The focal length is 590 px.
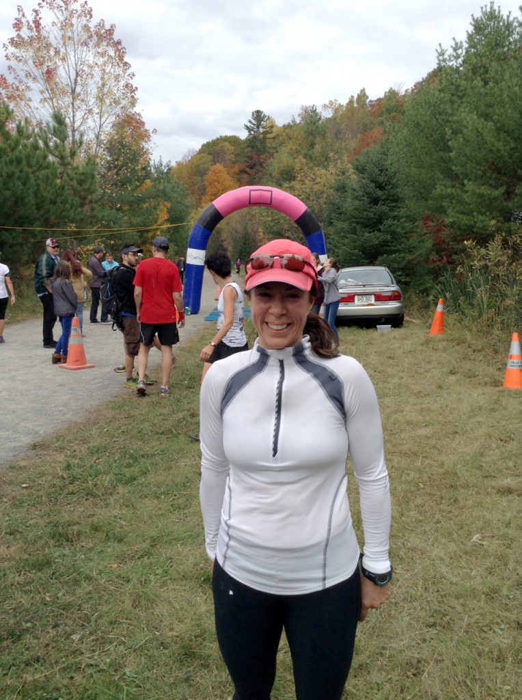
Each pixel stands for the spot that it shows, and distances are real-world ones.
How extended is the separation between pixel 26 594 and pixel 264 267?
102 inches

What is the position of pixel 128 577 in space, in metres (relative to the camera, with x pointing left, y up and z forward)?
(0.78, -1.34, 3.51)

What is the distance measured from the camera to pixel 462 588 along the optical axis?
3.37 m

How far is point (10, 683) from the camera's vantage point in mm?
2637

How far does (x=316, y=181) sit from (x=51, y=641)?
39.1 meters

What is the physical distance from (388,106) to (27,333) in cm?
5609

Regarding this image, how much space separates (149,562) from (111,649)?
81 cm

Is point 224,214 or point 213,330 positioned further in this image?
point 213,330

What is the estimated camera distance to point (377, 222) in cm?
2206

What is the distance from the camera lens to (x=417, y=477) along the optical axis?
502cm

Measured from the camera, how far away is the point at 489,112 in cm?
1459

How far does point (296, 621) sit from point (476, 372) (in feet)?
25.6

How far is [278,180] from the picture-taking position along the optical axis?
5331 centimetres

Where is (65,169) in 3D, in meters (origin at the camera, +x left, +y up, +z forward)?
(7.16, 6.59, 21.77)

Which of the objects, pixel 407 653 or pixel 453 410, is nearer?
pixel 407 653

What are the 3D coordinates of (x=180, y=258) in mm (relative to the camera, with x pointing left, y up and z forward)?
(4356, 4986, 32281)

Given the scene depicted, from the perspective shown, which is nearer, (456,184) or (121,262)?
(121,262)

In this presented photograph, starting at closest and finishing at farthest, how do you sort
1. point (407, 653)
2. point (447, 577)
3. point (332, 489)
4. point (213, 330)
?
point (332, 489)
point (407, 653)
point (447, 577)
point (213, 330)

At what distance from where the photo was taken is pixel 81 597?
10.9 ft

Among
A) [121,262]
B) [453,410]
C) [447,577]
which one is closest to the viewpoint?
[447,577]

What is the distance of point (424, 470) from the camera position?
518cm

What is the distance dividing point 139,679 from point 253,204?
5907mm

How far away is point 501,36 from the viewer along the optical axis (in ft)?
59.6
